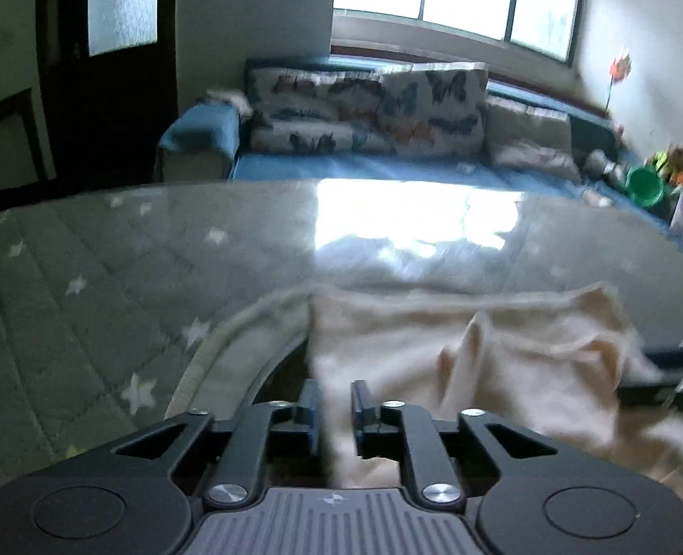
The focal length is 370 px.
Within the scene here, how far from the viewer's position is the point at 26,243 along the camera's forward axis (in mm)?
302

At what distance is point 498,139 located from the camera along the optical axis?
5.572ft

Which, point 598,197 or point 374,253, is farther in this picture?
point 598,197

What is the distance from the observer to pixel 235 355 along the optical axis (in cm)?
22.6

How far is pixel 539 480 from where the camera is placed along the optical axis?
0.184 feet

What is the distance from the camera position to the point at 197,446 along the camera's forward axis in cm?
7.6

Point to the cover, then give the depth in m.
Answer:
(411, 218), 0.390 m

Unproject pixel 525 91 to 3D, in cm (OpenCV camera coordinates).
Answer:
(119.6, -123.2, 194.7)

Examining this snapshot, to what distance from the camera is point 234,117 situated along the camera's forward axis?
1.289 metres

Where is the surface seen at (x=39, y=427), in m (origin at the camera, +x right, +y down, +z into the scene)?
(-0.189, 0.091, 0.156)

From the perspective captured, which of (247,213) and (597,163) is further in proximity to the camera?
(597,163)

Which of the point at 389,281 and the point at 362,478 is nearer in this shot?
the point at 362,478

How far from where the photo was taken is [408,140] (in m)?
1.567

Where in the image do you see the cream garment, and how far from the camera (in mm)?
(471,347), 206 mm

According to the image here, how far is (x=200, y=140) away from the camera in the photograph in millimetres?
1022

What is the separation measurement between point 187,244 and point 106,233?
10.4cm

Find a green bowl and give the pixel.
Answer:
(646, 186)

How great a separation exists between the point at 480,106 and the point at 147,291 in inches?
72.68

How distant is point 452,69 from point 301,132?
83.9cm

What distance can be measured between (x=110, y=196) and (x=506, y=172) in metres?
1.648
